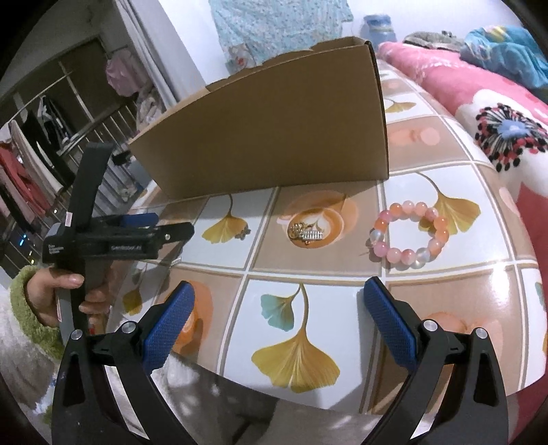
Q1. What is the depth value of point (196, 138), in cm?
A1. 17.7 centimetres, roughly.

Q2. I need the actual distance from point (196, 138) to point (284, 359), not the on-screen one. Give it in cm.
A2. roughly 19.4 centimetres

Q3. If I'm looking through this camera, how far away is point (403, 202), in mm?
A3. That's 138 millimetres.

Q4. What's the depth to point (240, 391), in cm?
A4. The camera is 9.8 centimetres from point (240, 391).

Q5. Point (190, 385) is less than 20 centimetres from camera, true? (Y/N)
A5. Y.

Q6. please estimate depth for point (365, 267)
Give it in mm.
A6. Close to 122 millimetres.

